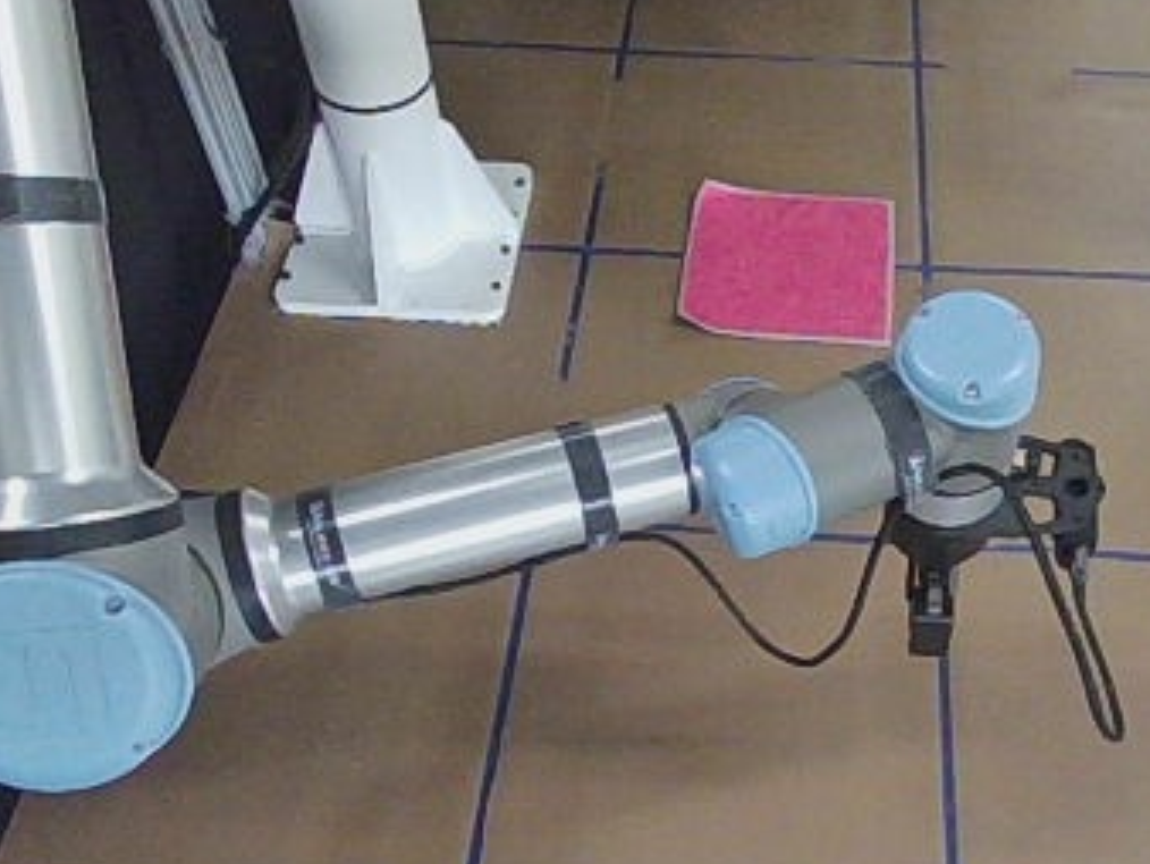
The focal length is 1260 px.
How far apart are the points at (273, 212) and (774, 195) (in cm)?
58.6
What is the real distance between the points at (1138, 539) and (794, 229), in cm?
56.0
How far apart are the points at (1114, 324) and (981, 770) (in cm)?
59.0
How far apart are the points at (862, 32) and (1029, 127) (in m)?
0.29
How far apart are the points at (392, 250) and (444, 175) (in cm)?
9.9
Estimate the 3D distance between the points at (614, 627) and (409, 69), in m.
0.60
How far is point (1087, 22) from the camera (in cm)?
175.7
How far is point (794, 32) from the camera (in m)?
1.73
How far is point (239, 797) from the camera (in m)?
1.08
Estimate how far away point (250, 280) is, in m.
1.45
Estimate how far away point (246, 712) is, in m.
1.13
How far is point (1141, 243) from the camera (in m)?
1.50
